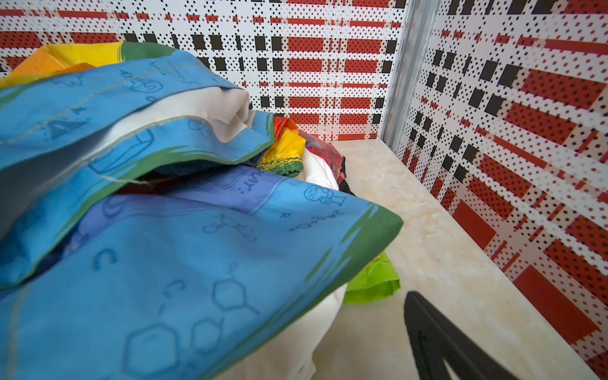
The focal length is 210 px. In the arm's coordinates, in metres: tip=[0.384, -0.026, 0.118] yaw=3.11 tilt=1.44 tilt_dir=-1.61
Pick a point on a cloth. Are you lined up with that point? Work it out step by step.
Cloth: pixel (281, 160)
Going straight down, the gripper lands: below the picture
Error right in the picture ≈ -0.020 m
Error up in the picture ≈ 0.113 m
Picture right, in the arm's axes = (cos(yaw), sin(yaw)) = (cos(3.11), sin(3.11)) = (-1.000, 0.032)
Picture up, in the arm's axes = (-sin(yaw), cos(yaw)) = (-0.032, -1.000)
Move = error right × picture right + error up × picture up = -0.020 × (-1.000, 0.032) + 0.113 × (-0.032, -1.000) = (0.016, -0.114) m
Target = tip + move = (0.384, -0.026) + (0.016, -0.114) = (0.400, -0.140) m
Distance to move = √(0.016² + (-0.114)²) = 0.115 m
Lined up (within 0.02 m)? 0.115 ≥ 0.02, so no
